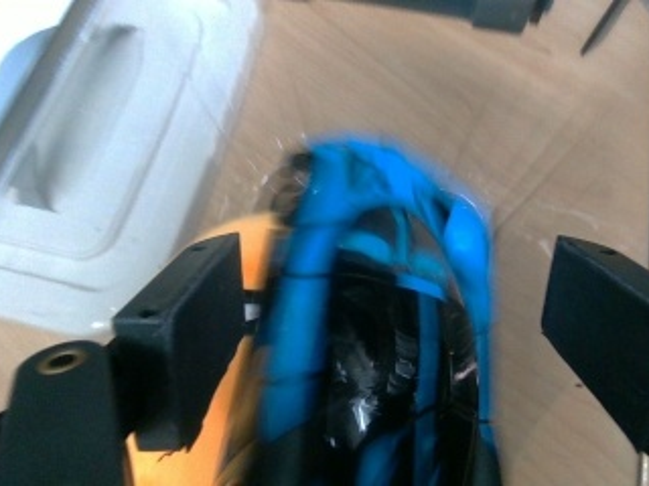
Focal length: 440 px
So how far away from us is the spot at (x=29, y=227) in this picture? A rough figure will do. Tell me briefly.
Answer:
Roughly 10 inches.
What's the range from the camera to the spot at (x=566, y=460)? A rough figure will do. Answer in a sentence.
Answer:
The camera is 7 inches from the spot at (x=566, y=460).
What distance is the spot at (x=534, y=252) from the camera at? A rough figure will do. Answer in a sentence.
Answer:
I'd say 9 inches.
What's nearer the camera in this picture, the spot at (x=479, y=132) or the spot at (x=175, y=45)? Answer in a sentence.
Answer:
The spot at (x=479, y=132) sits closer.
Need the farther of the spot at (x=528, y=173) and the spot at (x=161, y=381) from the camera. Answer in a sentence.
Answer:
That's the spot at (x=528, y=173).
